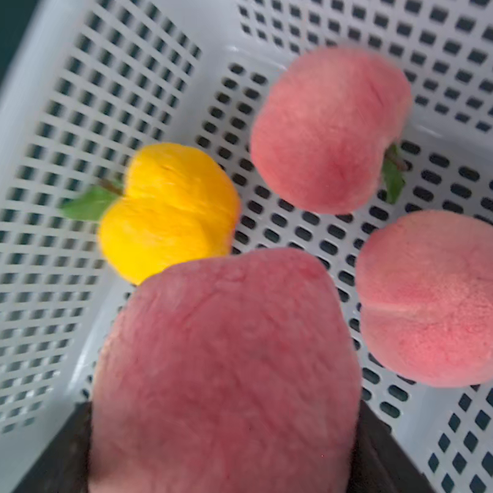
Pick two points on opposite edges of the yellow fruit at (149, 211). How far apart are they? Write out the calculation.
True size: about 6.8 cm
Edges: (99, 229), (233, 184)
Apparent size = sqrt((233 - 99)^2 + (229 - 184)^2) = 141 px
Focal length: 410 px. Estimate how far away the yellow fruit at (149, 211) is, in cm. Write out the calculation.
Depth = focal length * true size / apparent size = 410 * 6.8 / 141 = 19.8 cm
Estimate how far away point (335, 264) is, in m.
0.235
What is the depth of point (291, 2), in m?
0.204
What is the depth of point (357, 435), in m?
0.083
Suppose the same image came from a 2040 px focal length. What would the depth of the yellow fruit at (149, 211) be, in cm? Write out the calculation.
Depth = focal length * true size / apparent size = 2040 * 6.8 / 141 = 98.4 cm
